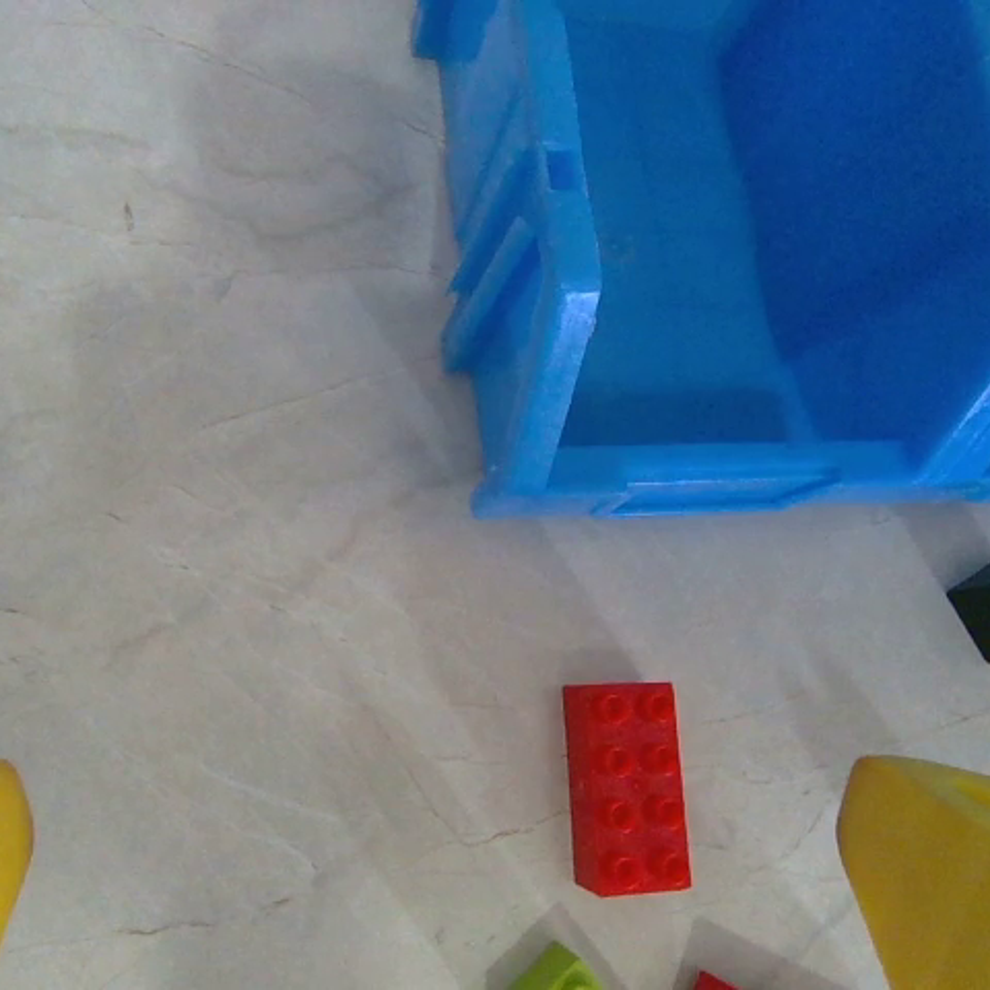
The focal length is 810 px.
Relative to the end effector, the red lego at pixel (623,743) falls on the right.
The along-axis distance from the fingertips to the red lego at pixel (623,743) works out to 12.8 centimeters.
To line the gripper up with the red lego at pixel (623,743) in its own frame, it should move 6.2 centimeters to the right and 11.0 centimeters down.
